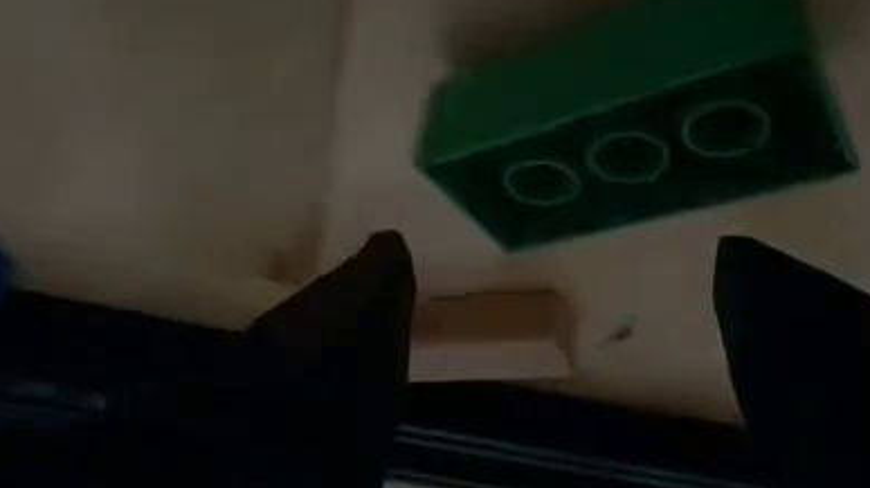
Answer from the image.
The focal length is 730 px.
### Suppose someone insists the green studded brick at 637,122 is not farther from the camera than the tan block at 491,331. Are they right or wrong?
right

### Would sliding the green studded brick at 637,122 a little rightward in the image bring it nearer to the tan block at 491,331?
no

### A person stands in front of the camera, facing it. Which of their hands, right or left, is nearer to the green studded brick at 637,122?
left

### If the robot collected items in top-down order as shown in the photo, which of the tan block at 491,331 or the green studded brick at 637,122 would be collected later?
the tan block

